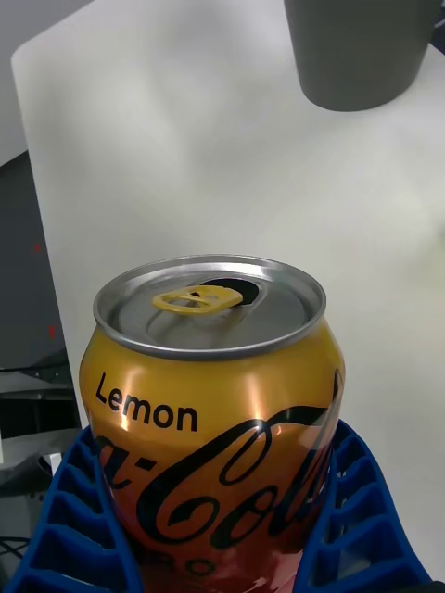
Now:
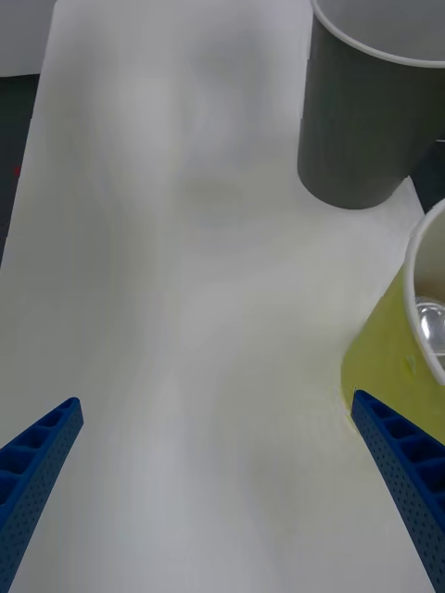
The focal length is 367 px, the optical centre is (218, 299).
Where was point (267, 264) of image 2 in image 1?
[315, 200]
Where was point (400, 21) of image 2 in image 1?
out of view
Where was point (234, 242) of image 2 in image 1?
[271, 194]
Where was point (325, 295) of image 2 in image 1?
[392, 202]
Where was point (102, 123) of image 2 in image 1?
[95, 148]
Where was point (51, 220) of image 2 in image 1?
[87, 255]
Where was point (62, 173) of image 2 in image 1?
[79, 209]
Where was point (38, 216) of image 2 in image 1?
[74, 256]
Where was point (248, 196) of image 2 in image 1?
[265, 146]
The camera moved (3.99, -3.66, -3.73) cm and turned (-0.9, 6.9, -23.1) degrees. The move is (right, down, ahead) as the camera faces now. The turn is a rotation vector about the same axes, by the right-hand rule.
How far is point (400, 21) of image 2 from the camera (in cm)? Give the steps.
Match in image 1: out of view, so can't triangulate
Estimated depth ~ 42.7 cm
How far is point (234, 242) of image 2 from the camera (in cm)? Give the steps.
Match in image 1: (271, 194)
Lens distortion: small
Corrected for the turn = (271, 194) rotated by (0.9, -6.9, 23.1) degrees = (265, 210)
Shift in y = 210 - 242 = -32 px
Pixels from centre = 210 - 299 = -89 px
Depth = (focal length * move down - pixels from centre * move ahead) / shift = (367 * (-3.66) - (-89) * (-3.73)) / (-32) = (-1343.22 - 331.97) / (-32) = -1675.19 / (-32) = 52.3 cm
